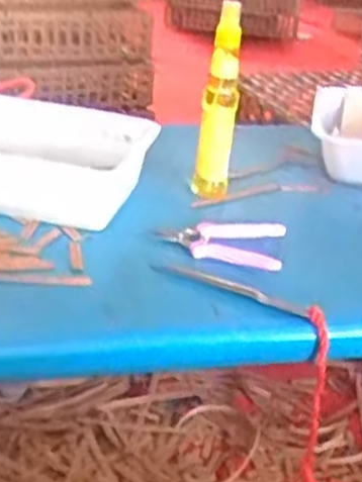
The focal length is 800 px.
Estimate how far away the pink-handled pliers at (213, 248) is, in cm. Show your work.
Edge pixels: (158, 233), (285, 234)
Actual size across the line of sight ~ 13.8 cm
Size in the image = sqrt((285 - 158)**2 + (234 - 233)**2) = 127 px
Distance = focal length * actual size / size in the image = 800 * 13.8 / 127 = 86.9 cm
